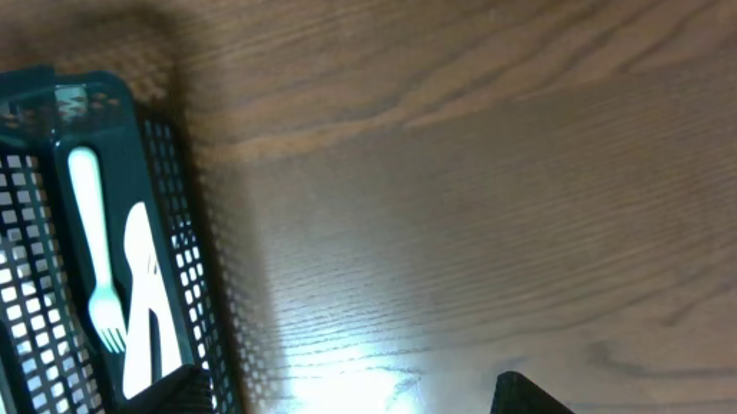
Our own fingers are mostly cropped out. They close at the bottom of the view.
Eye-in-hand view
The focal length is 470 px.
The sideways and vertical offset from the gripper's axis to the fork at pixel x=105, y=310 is 18 centimeters to the left and 12 centimeters down.
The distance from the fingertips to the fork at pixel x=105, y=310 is 31 centimeters.
